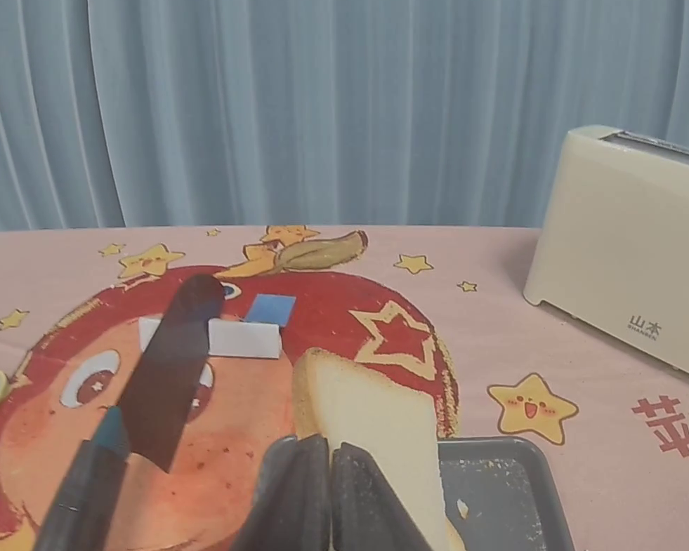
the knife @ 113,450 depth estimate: 14 centimetres
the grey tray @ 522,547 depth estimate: 15 centimetres
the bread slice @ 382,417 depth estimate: 11 centimetres
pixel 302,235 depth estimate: 45 centimetres
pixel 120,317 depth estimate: 31 centimetres
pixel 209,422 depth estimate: 22 centimetres
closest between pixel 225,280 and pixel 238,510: pixel 238,510
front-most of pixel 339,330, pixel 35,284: pixel 339,330
